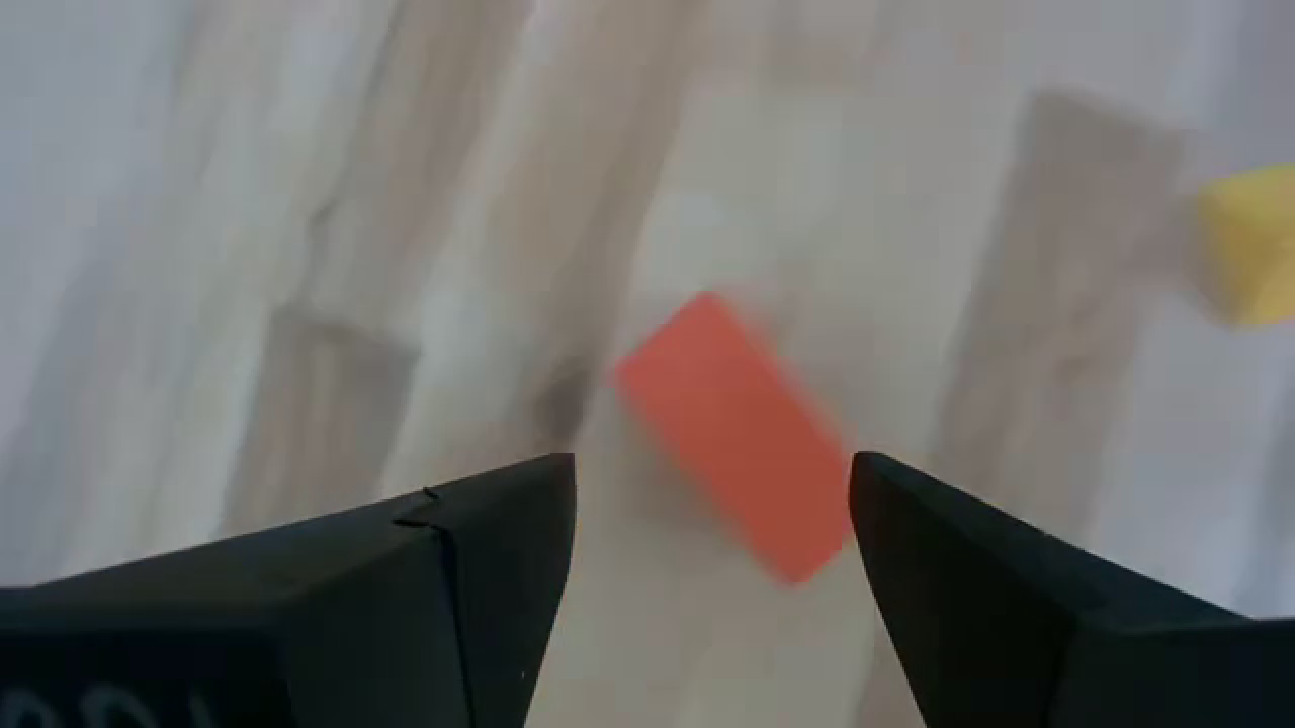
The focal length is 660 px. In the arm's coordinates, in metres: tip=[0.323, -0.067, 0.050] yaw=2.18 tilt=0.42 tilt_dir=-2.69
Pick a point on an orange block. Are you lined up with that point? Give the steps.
Orange block: pixel (713, 395)
Where the gripper would land: (695, 471)
Offset right in the image: about 0.004 m
Offset up in the image: about 0.015 m
Image right, in the arm's axes = (cos(yaw), sin(yaw)) = (cos(2.18), sin(2.18)) = (-0.572, 0.820)
Image up, in the arm's axes = (-sin(yaw), cos(yaw)) = (-0.820, -0.572)
Move = offset right * image right + offset up * image up = 0.004 * (-0.572, 0.820) + 0.015 * (-0.820, -0.572) = (-0.015, -0.005) m
Target = tip + move = (0.323, -0.067) + (-0.015, -0.005) = (0.308, -0.072) m
Distance to move = sqrt((-0.015)^2 + (-0.005)^2) = 0.016 m
Lined up (within 0.02 m)? 0.016 < 0.02, so yes
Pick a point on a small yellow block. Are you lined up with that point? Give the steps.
Small yellow block: pixel (1247, 201)
Where the gripper would land: (695, 471)
Offset right in the image: about 0.150 m
Offset up in the image: about 0.067 m
Image right, in the arm's axes = (cos(yaw), sin(yaw)) = (cos(2.18), sin(2.18)) = (-0.572, 0.820)
Image up, in the arm's axes = (-sin(yaw), cos(yaw)) = (-0.820, -0.572)
Move = offset right * image right + offset up * image up = 0.150 * (-0.572, 0.820) + 0.067 * (-0.820, -0.572) = (-0.141, 0.085) m
Target = tip + move = (0.323, -0.067) + (-0.141, 0.085) = (0.182, 0.018) m
Distance to move = sqrt((-0.141)^2 + 0.085^2) = 0.165 m
Lined up (within 0.02 m)? 0.165 >= 0.02, so no
